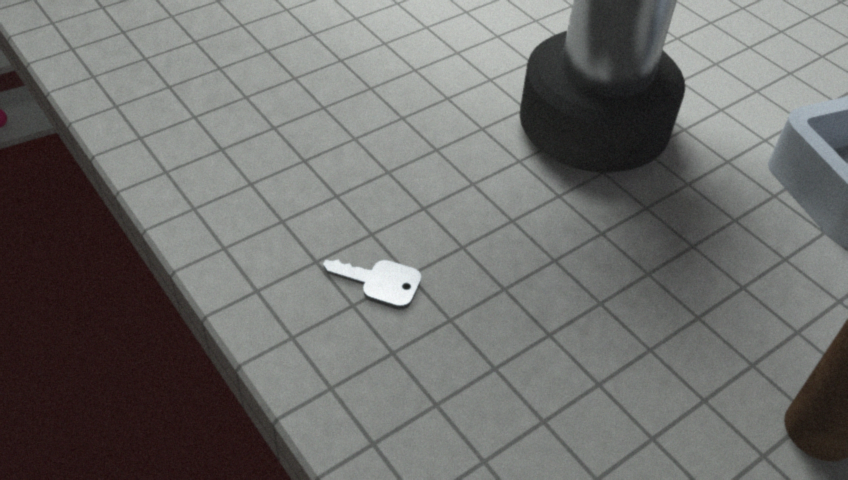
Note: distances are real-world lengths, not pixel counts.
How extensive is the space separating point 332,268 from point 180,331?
44.40 inches

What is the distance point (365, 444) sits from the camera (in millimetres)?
303

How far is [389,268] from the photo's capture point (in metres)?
0.353

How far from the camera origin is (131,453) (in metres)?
1.265

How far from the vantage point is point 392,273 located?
351mm

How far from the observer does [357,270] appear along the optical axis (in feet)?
1.155

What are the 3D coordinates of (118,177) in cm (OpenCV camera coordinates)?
(-13.5, -2.8, 38.5)

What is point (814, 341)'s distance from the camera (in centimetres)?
34.2

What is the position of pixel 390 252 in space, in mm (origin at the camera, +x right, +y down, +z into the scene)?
(-14, 5, 363)

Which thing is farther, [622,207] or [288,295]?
[622,207]

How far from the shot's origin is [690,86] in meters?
0.448

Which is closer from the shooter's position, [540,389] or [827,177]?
[540,389]

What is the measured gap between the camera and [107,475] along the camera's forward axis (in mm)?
1241

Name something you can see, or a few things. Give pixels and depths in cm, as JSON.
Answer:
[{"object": "key", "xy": [381, 281], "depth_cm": 34.8}]

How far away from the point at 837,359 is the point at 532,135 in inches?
6.83

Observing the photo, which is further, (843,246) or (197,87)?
(197,87)

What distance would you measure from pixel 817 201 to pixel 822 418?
0.123m

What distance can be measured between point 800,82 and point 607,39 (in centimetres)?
15.0
